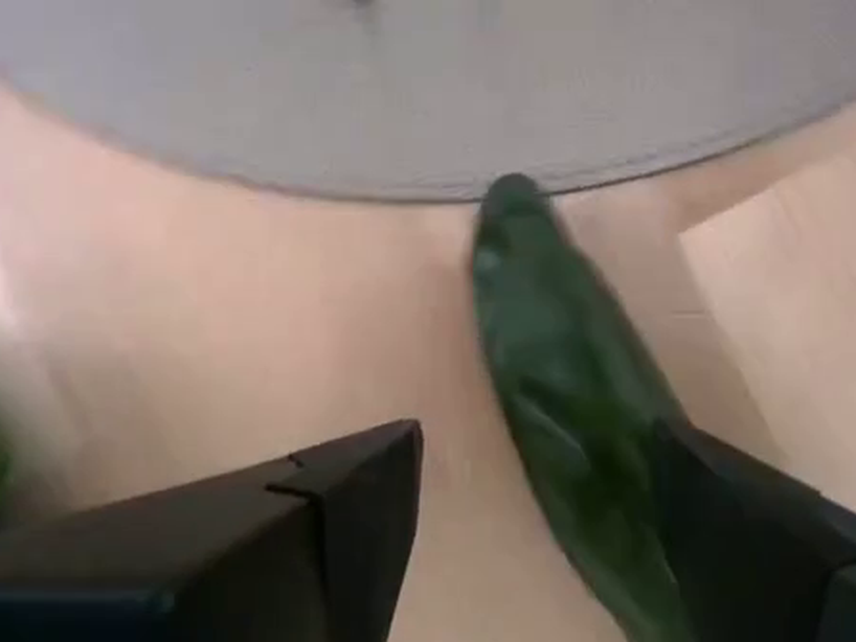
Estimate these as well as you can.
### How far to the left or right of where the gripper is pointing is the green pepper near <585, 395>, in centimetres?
1.2 cm to the right

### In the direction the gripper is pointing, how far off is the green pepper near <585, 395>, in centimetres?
1.7 cm

